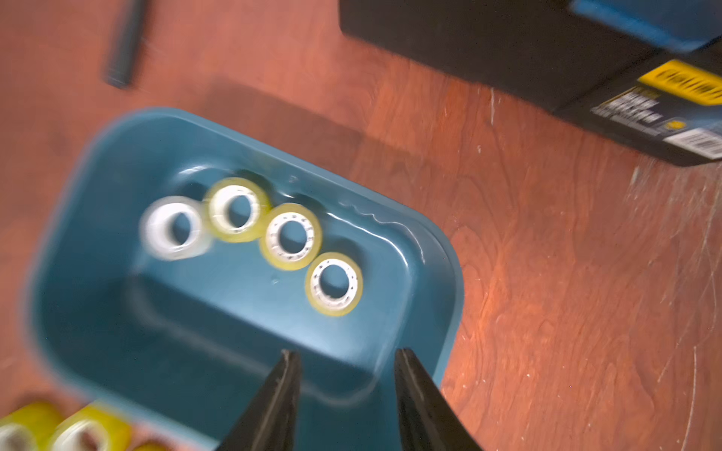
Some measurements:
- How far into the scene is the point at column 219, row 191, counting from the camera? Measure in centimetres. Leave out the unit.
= 19.6
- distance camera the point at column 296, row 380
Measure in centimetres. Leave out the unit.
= 9.1
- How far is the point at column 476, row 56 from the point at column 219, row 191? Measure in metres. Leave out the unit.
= 0.220
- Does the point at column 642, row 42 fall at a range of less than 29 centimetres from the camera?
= yes
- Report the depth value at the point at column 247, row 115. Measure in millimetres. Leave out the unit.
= 218
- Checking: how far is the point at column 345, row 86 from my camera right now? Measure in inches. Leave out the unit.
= 8.8
